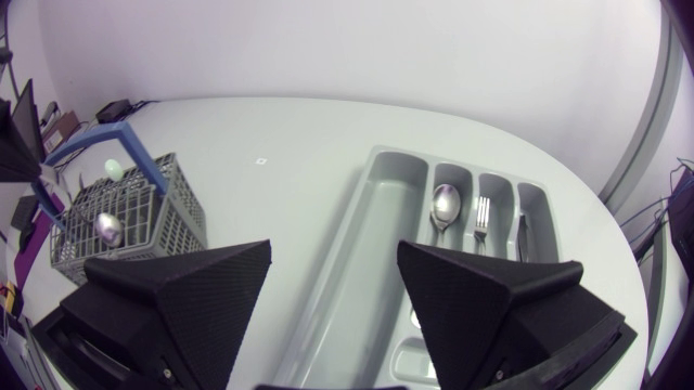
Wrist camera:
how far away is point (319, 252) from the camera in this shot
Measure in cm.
It's about 29.9 centimetres away.

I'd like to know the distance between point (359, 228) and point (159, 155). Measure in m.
Somewhere around 0.505 metres.

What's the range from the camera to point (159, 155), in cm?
Close to 48.4 centimetres.

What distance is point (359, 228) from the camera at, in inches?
Somewhere near 12.2 inches.

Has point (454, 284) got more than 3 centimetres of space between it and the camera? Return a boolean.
true

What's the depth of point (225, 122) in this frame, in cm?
It's roughly 55.6 centimetres from the lens.

